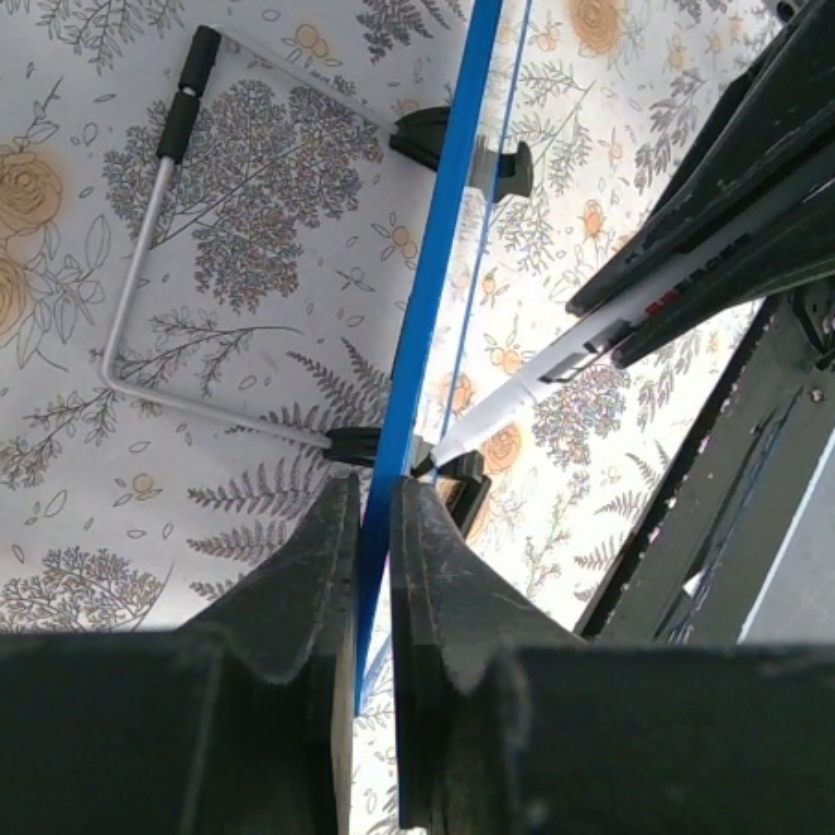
To end up at the marker at (603, 327), should the thin metal rod at (113, 381) be nudged left or right? right
Would the fingertips move past the marker at (603, 327) with the gripper advancing 30 mm? no
Is the marker at (603, 327) supposed to come closer to the camera or go farther from the camera to get to the thin metal rod at (113, 381)? farther
